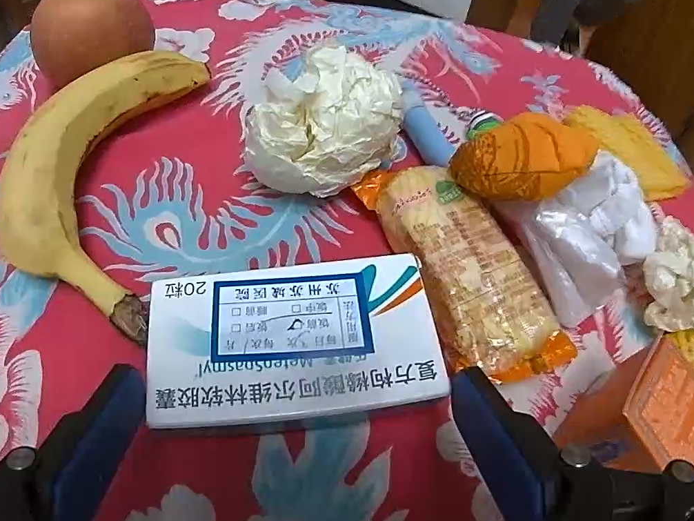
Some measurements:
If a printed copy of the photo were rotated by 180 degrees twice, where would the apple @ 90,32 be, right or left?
left
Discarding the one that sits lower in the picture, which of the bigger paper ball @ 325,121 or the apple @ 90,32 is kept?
the apple
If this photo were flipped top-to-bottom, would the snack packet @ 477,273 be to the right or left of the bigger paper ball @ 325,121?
right
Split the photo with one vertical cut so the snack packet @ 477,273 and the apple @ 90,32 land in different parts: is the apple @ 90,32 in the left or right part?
left
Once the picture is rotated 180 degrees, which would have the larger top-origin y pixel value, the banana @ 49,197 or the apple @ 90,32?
the apple
